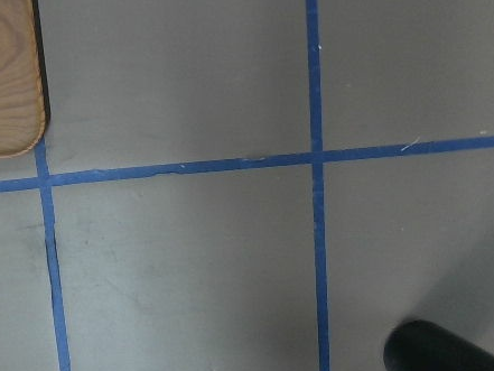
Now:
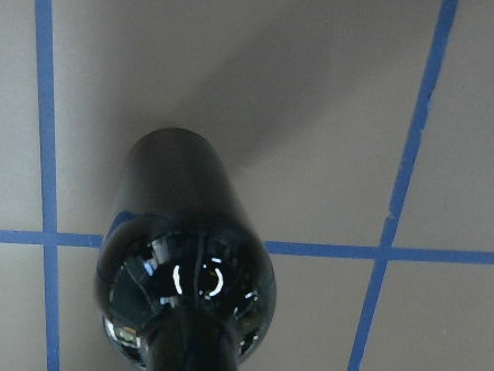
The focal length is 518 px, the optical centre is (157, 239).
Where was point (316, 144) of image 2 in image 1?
out of view
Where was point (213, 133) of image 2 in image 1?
[439, 320]
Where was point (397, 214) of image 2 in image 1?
out of view
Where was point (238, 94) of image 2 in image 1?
[454, 292]
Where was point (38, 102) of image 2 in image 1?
[316, 316]
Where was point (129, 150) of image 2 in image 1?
[381, 340]
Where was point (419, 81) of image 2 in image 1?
out of view
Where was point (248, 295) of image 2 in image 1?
out of view
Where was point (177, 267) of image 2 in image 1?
out of view
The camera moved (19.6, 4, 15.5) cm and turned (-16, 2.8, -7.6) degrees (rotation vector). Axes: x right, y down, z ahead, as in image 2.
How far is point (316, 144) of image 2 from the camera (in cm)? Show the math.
Match in image 1: out of view, so can't triangulate
Depth ≈ 34.1 cm
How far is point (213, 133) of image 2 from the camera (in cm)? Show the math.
Match in image 1: (439, 320)
Lens distortion: small
Corrected for the turn = (439, 320) rotated by (16, -2.8, 7.6) degrees = (400, 208)
Shift in x = 400 - 213 = 187 px
Pixels from centre = 400 - 157 = 243 px
Depth = (focal length · move right - pixels from centre · move ahead) / shift = (518 · 19.6 - 243 · 15.5) / 187 = (10152.8 - 3766.5) / 187 = 6386.3 / 187 = 34.2 cm
